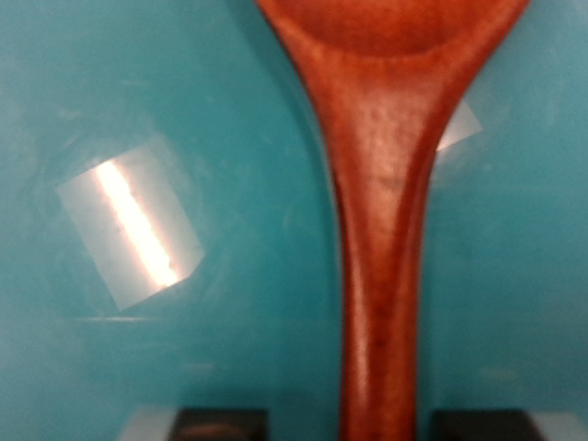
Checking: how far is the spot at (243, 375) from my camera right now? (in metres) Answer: approx. 0.070 metres
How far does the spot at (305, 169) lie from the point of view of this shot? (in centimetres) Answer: approx. 7.1 centimetres
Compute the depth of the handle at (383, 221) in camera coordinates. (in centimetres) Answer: approx. 6.4 centimetres
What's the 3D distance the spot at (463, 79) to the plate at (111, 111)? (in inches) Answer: approx. 1.7 inches
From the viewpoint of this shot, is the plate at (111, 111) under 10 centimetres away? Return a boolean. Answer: true
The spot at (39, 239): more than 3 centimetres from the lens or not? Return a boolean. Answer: true
